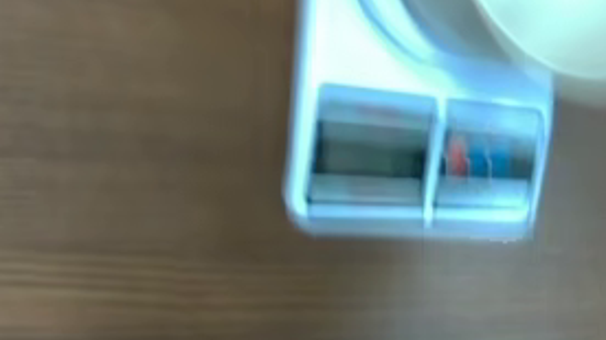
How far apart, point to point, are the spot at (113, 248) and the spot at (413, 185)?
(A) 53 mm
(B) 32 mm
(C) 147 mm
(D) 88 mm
(C)
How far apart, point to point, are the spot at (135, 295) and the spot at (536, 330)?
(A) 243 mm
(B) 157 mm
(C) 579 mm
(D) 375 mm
(A)
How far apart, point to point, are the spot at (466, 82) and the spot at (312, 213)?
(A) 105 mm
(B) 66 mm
(A)
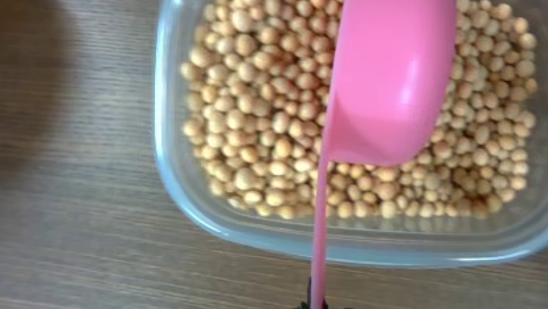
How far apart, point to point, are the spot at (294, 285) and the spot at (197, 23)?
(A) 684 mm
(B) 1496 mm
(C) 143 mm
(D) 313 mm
(C)
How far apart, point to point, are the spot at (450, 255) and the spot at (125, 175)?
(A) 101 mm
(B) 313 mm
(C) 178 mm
(C)
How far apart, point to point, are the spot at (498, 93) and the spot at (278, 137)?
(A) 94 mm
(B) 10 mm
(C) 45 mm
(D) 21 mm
(A)
